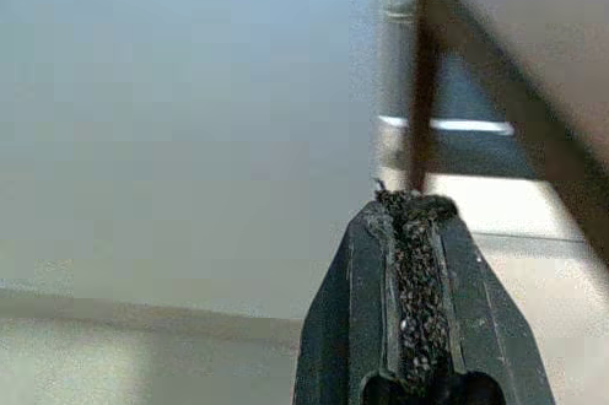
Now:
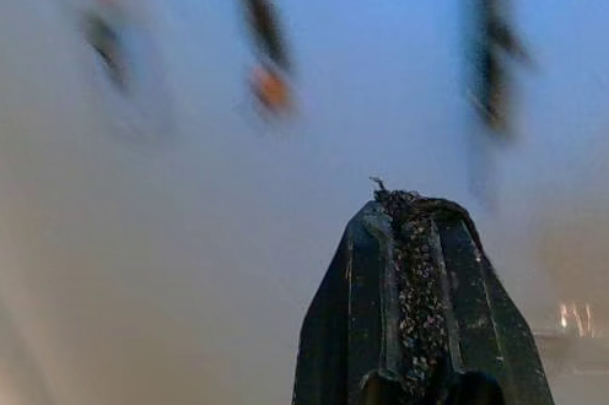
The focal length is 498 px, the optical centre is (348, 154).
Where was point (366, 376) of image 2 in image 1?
on the gripper
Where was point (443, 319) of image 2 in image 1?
on the gripper
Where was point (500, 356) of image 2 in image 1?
on the gripper
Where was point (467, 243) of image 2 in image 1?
on the gripper
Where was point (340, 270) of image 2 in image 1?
on the gripper
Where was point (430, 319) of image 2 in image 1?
on the gripper
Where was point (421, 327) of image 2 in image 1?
on the gripper
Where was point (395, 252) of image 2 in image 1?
on the gripper
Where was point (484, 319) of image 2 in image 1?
on the gripper
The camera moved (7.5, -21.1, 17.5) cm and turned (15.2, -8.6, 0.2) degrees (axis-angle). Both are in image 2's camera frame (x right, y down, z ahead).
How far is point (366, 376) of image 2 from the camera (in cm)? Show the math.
Same point in image 1: it moves with the camera, so can't triangulate
Depth by eye ≈ 6.6 cm
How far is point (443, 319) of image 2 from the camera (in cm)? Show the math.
Same point in image 1: it moves with the camera, so can't triangulate
Depth by eye ≈ 7.3 cm
